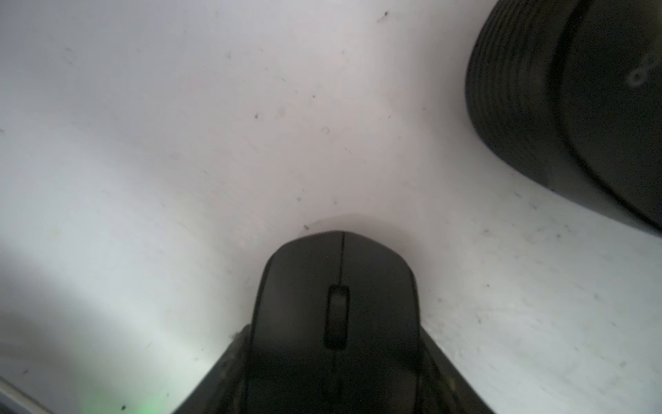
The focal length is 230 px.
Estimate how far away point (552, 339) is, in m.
0.085
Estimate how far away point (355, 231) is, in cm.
8.7
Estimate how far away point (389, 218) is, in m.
0.085
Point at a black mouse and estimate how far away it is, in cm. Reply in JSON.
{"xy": [334, 358], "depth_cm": 6.7}
